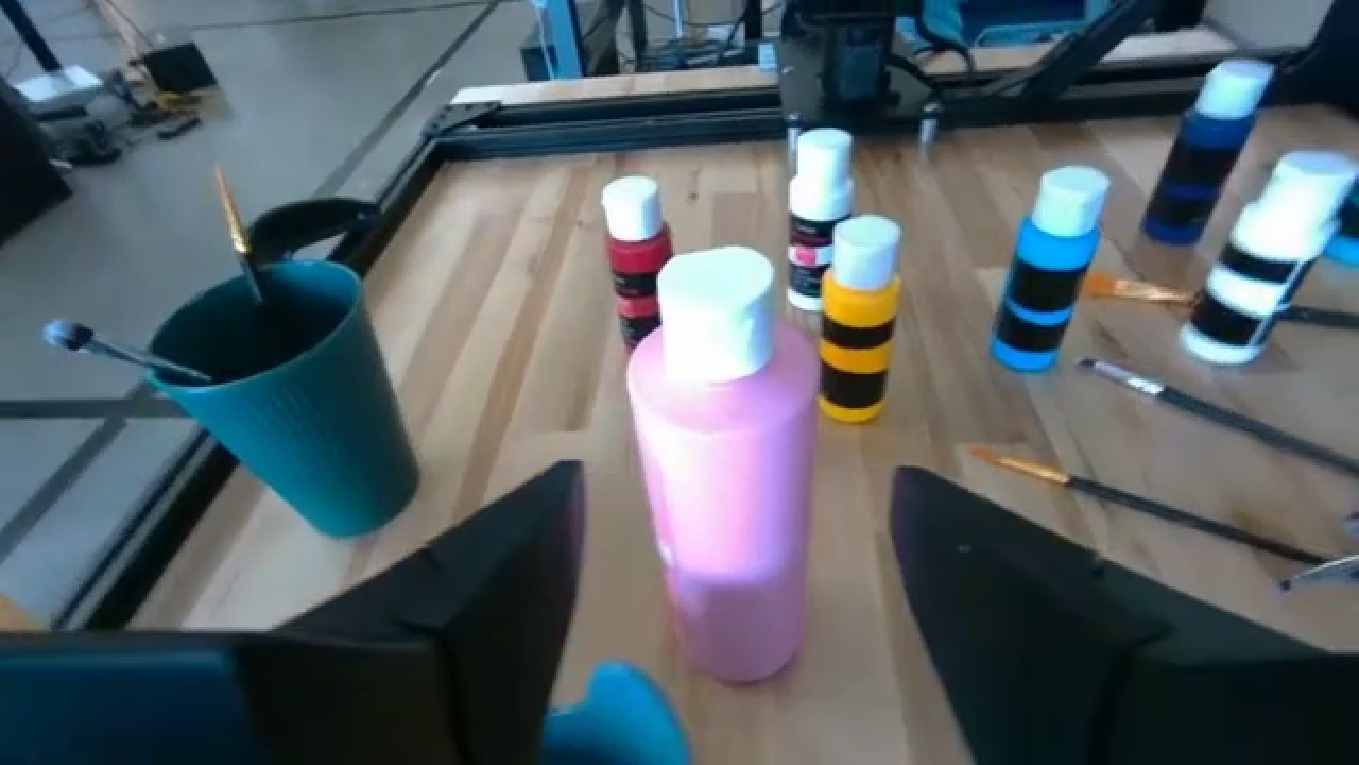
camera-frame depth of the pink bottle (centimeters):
15.9
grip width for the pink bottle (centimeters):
4.6
